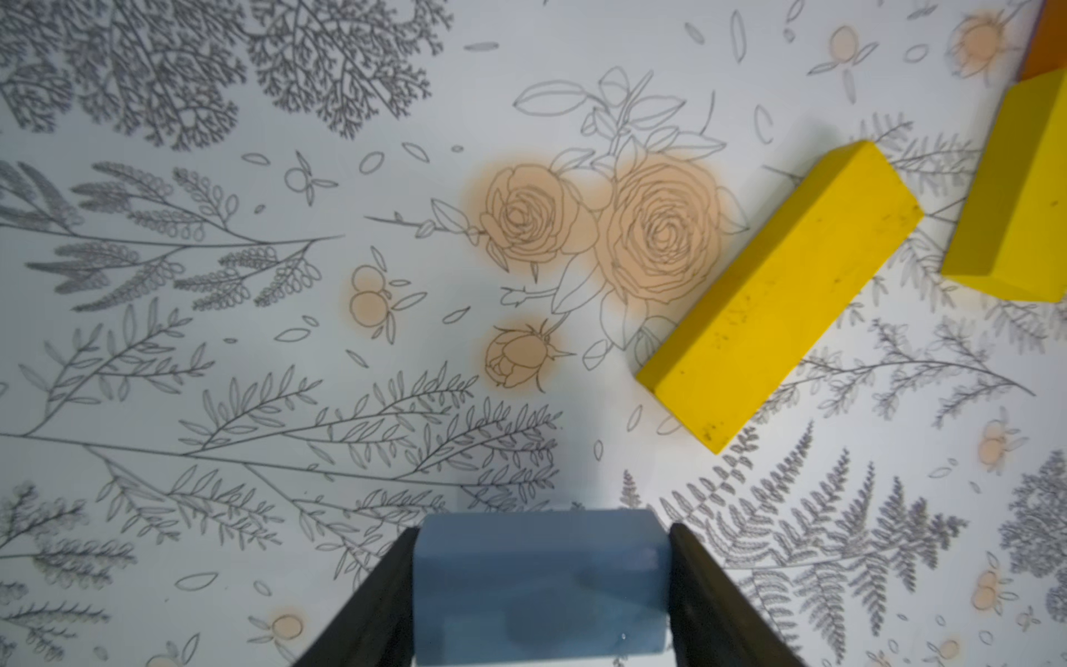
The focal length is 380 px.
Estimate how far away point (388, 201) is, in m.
0.10
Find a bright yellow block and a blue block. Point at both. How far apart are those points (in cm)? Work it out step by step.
Bright yellow block: pixel (746, 334), depth ≈ 10.8 cm
Blue block: pixel (535, 585), depth ≈ 8.3 cm
Gap in the image plane ≈ 8.0 cm
Depth gap = 10.8 − 8.3 = 2.5 cm
Straight-line distance = √(gap in the image plane² + depth gap²) = √(8.0² + 2.5²) = 8.4 cm
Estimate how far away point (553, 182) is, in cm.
10.9
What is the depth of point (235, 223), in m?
0.10
